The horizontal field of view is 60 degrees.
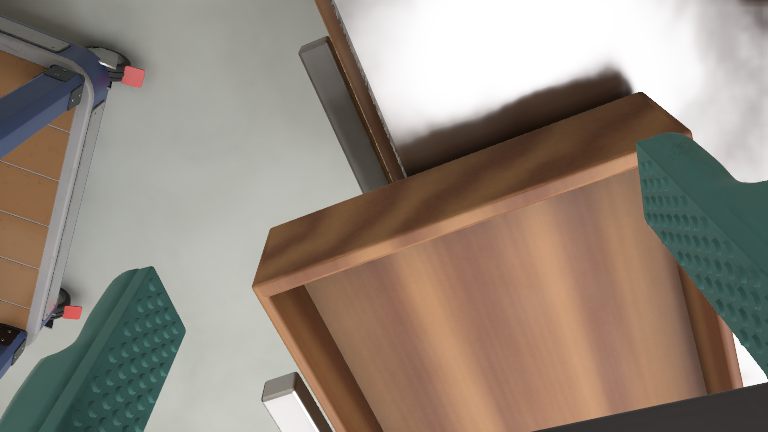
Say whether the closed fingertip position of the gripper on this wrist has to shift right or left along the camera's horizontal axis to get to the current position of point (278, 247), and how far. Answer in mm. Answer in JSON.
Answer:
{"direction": "left", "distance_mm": 49}

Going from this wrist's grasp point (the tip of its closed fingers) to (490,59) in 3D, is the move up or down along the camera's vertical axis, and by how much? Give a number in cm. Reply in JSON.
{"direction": "up", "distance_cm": 7.4}

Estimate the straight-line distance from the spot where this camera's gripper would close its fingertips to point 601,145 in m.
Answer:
0.137

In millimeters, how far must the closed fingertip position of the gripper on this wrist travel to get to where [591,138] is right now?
144

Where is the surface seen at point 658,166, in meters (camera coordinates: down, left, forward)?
(-0.010, -0.054, 0.130)

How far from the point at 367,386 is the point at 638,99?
195 mm

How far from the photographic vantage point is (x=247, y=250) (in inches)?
50.17

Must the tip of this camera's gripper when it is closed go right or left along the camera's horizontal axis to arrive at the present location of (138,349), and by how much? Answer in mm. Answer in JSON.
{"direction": "left", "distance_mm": 53}

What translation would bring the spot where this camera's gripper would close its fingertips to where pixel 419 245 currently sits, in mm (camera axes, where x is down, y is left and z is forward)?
(8, -14, 160)

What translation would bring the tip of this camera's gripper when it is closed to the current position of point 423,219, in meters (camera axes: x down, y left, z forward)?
(-0.005, -0.013, 0.110)

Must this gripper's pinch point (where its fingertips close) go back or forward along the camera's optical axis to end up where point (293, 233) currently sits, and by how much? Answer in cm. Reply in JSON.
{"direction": "forward", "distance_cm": 14.7}

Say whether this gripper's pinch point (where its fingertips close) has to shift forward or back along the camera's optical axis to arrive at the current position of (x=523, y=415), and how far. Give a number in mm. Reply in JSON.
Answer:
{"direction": "forward", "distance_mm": 208}

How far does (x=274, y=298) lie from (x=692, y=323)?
20.6 centimetres

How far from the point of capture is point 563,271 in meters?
0.320

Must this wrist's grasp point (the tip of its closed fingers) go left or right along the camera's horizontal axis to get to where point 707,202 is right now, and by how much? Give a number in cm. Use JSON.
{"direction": "right", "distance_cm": 5.3}

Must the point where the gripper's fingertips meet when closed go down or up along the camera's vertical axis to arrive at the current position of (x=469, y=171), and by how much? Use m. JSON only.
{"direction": "up", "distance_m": 0.025}

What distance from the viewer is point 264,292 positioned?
272mm

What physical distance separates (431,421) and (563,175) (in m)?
0.175

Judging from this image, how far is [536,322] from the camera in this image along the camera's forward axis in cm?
33.3

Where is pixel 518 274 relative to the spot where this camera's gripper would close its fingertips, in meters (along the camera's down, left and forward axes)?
(0.022, -0.062, 0.168)
